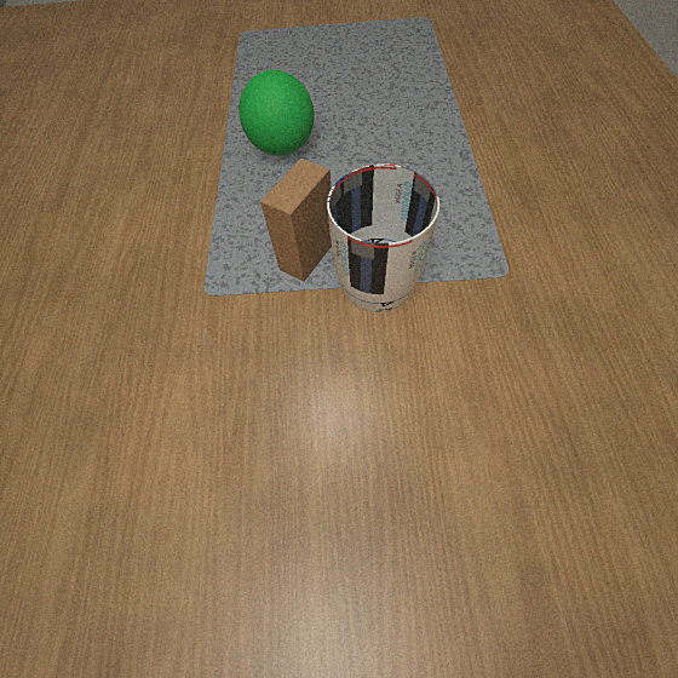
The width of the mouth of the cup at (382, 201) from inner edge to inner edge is 6.4 centimetres.
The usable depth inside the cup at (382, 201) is 7.6 centimetres.
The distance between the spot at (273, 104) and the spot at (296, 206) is 13.5 centimetres.
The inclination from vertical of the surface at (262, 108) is 40°.
